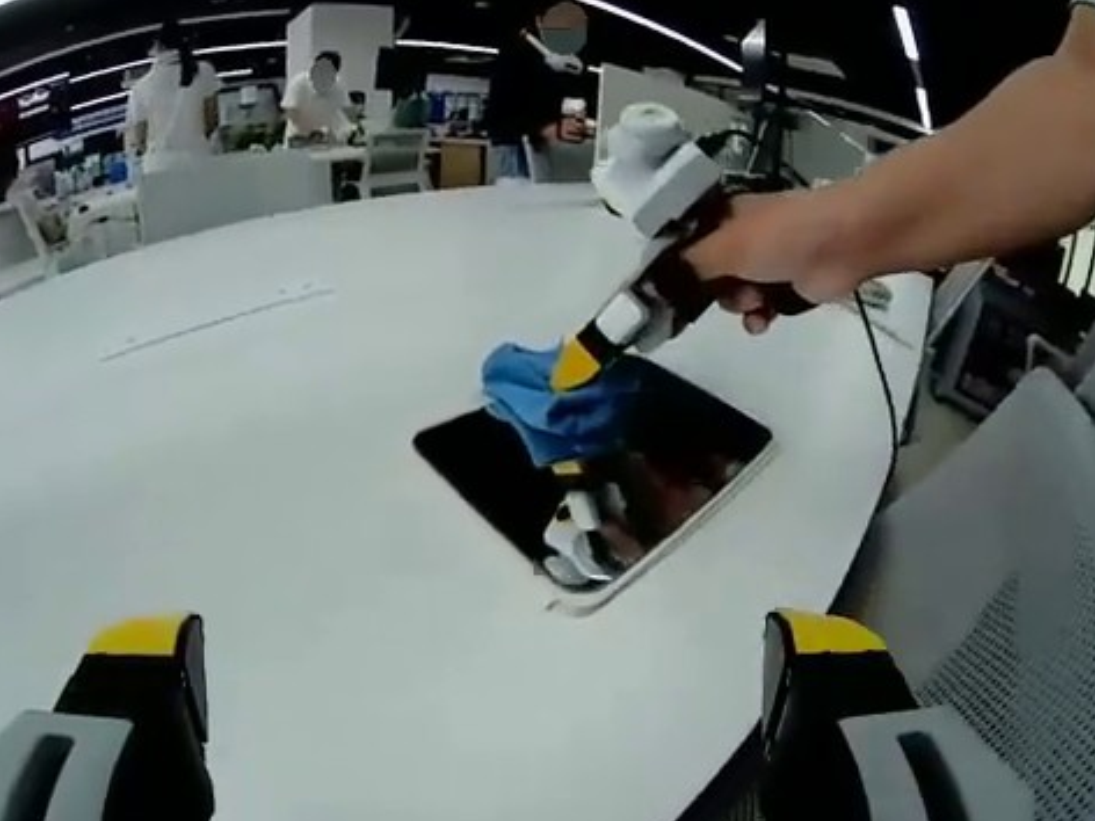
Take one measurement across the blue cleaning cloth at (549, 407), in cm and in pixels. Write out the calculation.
Physical size ≈ 10.0 cm
Edges: (489, 402), (627, 415)
Apparent size = √((627 - 489)² + (415 - 402)²) = 139 px
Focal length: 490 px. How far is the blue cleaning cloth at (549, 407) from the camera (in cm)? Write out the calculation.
Depth = focal length × physical size / apparent size = 490 × 10.0 / 139 = 35.3 cm
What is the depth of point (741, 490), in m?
0.300
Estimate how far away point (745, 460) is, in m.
0.318
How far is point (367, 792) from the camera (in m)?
0.154
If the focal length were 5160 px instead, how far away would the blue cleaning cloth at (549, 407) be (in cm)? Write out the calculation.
Depth = focal length × physical size / apparent size = 5160 × 10.0 / 139 = 371.2 cm
